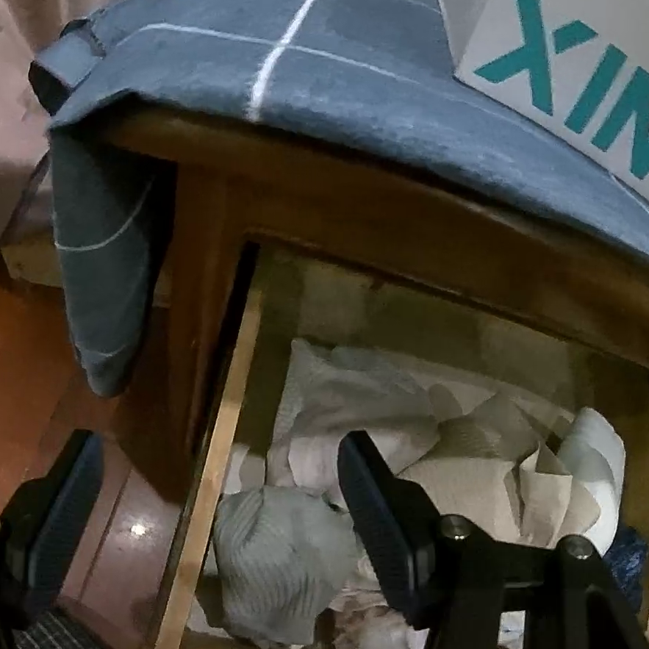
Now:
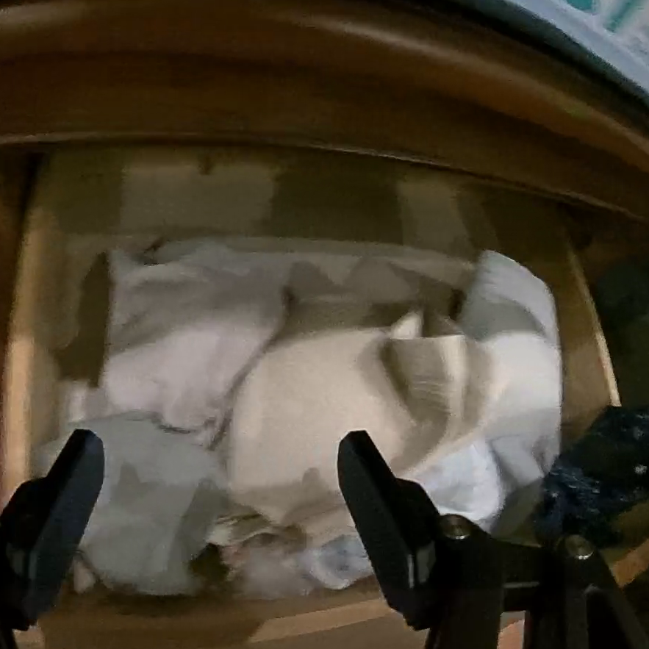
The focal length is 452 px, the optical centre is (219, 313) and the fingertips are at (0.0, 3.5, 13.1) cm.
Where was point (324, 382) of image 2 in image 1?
[460, 492]
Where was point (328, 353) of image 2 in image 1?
[467, 470]
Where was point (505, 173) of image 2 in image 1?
[614, 348]
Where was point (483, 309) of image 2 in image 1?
[576, 455]
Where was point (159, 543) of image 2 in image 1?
[295, 602]
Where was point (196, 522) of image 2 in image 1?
[328, 588]
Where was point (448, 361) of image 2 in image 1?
[562, 493]
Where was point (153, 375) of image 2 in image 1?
[329, 461]
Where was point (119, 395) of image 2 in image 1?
[296, 471]
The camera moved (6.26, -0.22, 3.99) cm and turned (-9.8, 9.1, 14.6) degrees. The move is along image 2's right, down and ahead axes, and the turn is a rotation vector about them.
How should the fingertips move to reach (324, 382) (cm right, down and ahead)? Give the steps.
In image 1: (460, 492)
Lens distortion: too large to triangulate
Estimated depth: about 18.6 cm
Right of the camera = (x - centre x) * depth / focal length = (324 - 219) * 18.6 / 452 = 4.3 cm
Down from the camera = (y - centre y) * depth / focal length = (382 - 313) * 18.6 / 452 = 2.8 cm
Offset = (right, down, depth) - fingertips = (4.3, 2.8, 18.6) - (0.0, 3.5, 13.1) = (4.3, -0.7, 5.5) cm
If I closed now, would that point be between the fingertips? no
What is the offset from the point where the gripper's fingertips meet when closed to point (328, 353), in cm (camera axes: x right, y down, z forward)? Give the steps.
In image 1: (467, 470)
Lens distortion: too large to triangulate
Estimated depth: about 19.1 cm
Right of the camera = (x - centre x) * depth / focal length = (328 - 219) * 19.1 / 452 = 4.6 cm
Down from the camera = (y - centre y) * depth / focal length = (353 - 313) * 19.1 / 452 = 1.7 cm
Offset = (right, down, depth) - fingertips = (4.6, 1.7, 19.1) - (0.0, 3.5, 13.1) = (4.6, -1.8, 6.0) cm
If I closed now, would that point be between the fingertips? no
